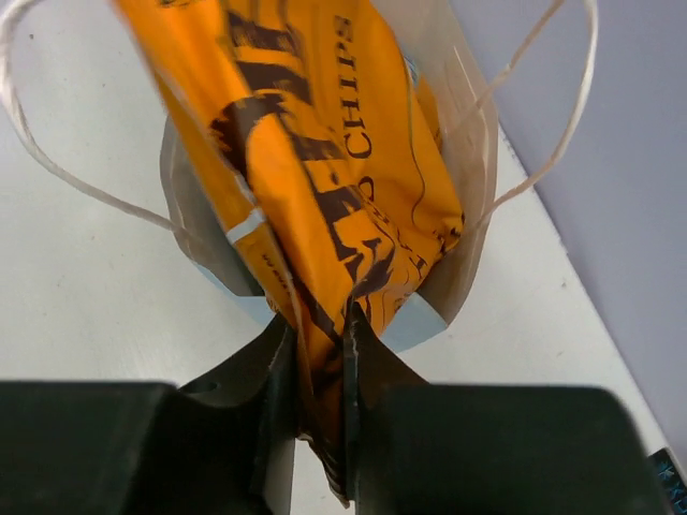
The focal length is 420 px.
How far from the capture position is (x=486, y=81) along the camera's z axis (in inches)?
21.61

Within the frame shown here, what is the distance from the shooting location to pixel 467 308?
480 millimetres

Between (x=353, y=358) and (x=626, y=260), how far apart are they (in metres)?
0.460

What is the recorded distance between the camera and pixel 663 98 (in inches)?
13.89

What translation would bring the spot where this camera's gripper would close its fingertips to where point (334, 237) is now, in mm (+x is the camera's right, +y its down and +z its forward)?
(4, -24, -34)

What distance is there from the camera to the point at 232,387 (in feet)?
0.242

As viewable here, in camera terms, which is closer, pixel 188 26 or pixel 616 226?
pixel 188 26

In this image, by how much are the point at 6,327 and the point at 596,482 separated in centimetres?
52.9

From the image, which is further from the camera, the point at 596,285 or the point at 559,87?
the point at 596,285

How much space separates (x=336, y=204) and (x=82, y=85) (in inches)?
20.19

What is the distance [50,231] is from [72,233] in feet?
0.072

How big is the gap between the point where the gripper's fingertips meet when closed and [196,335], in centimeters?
32.9

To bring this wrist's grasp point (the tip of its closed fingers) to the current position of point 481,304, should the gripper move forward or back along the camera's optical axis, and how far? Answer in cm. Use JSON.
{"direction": "forward", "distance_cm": 33.4}

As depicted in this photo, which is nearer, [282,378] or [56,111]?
[282,378]

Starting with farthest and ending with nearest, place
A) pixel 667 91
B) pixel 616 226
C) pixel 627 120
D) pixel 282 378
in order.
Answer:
pixel 616 226 → pixel 627 120 → pixel 667 91 → pixel 282 378

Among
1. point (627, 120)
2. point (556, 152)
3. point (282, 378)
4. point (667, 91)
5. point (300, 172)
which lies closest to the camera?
point (282, 378)

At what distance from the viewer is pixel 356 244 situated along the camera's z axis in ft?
0.407

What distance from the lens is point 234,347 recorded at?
0.439m

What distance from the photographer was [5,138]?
1.510 feet

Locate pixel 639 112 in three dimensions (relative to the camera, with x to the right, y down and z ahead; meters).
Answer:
(0.268, -0.138, 0.377)

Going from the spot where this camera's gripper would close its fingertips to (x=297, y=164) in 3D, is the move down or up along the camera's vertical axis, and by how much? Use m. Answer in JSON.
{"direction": "up", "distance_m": 0.042}

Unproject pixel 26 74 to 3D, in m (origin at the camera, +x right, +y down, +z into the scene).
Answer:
(-0.367, -0.219, 0.481)

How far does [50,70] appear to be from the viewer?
19.11 inches

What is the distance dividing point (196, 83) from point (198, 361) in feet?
1.247

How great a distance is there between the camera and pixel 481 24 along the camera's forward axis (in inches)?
20.36

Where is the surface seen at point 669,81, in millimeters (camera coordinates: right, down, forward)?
(269, -151, 344)

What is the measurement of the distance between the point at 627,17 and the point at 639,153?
118 mm
